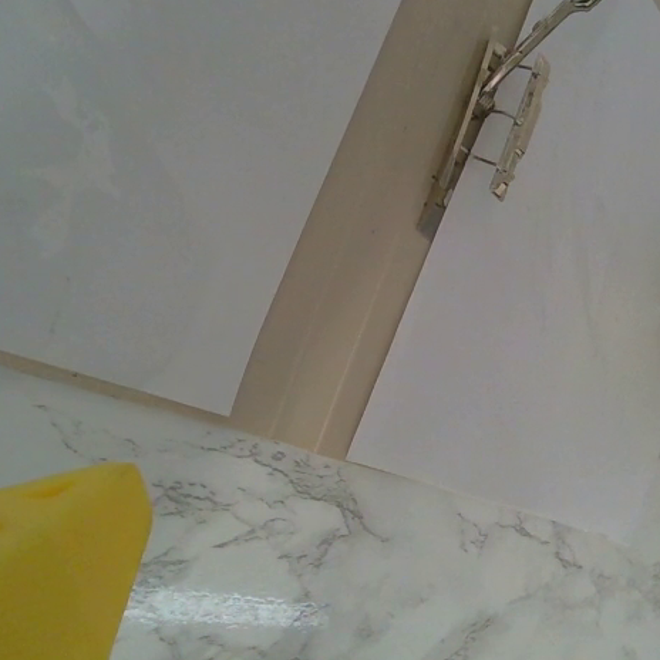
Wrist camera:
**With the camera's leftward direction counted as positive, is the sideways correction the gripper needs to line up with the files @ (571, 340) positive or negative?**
Negative.

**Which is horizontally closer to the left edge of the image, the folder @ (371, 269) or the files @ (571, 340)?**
The folder.

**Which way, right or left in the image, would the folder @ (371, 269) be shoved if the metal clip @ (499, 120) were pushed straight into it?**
Left.

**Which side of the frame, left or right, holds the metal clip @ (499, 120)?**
Right.

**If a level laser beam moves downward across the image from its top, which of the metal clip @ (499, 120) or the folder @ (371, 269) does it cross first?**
The metal clip.

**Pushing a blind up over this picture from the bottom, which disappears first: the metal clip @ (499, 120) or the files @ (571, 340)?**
The files.

